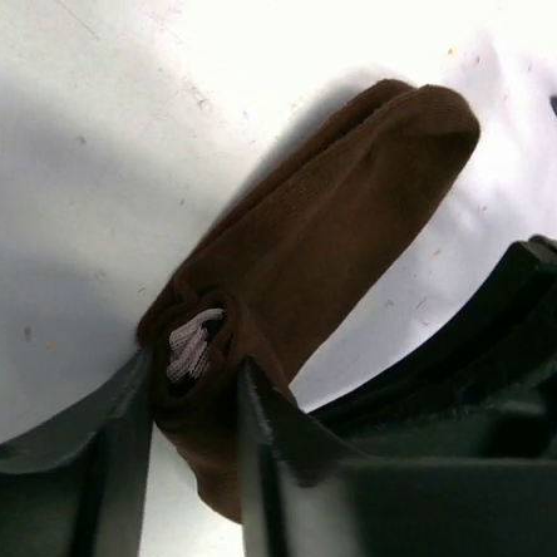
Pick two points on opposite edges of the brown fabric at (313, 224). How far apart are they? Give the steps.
True size ≈ 13.6 cm
Opposite edges: (175, 444), (403, 83)
Size in pixels = sqrt((403 - 175)^2 + (444 - 83)^2) = 427 px
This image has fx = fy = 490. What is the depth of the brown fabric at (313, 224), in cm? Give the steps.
Depth = focal length * true size / size in pixels = 490 * 13.6 / 427 = 15.6 cm
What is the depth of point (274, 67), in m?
0.143
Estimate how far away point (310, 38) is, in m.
0.146
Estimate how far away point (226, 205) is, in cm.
15.2
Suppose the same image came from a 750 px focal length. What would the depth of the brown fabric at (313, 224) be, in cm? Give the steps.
Depth = focal length * true size / size in pixels = 750 * 13.6 / 427 = 23.9 cm
